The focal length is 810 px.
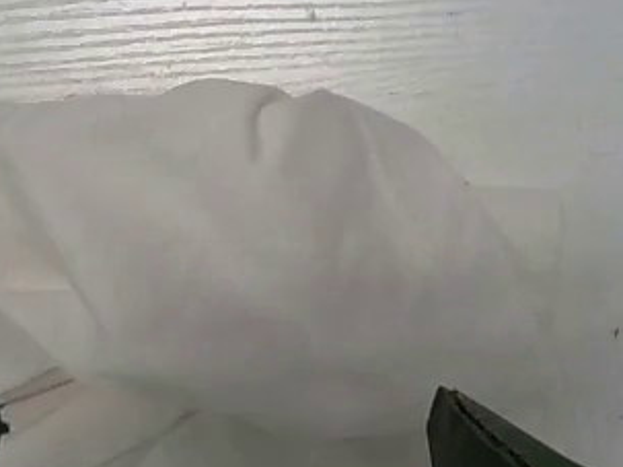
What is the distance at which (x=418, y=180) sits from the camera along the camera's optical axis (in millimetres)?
244

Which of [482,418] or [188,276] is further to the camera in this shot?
[188,276]

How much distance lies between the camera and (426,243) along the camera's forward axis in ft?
0.79

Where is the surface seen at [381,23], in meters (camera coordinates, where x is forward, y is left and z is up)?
(0.243, -0.020, 0.060)

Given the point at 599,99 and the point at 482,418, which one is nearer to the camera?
the point at 482,418

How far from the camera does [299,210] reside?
0.24 m

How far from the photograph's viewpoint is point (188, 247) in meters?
0.24

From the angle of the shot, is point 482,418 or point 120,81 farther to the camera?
point 120,81

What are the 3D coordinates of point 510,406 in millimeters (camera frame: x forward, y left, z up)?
(253, -62, -54)

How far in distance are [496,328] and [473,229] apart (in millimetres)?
31

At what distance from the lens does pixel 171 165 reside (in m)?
0.24

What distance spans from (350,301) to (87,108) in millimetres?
98

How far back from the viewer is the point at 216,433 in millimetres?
251

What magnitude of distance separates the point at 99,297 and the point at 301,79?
0.09 metres

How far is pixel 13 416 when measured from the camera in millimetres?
247

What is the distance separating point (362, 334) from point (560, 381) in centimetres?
6.3

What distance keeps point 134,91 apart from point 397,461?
0.14m

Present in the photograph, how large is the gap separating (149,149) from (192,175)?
15mm

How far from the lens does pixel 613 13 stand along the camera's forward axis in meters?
0.24

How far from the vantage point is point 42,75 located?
240 mm

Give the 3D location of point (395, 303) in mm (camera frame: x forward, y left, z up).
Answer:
(243, -25, -21)
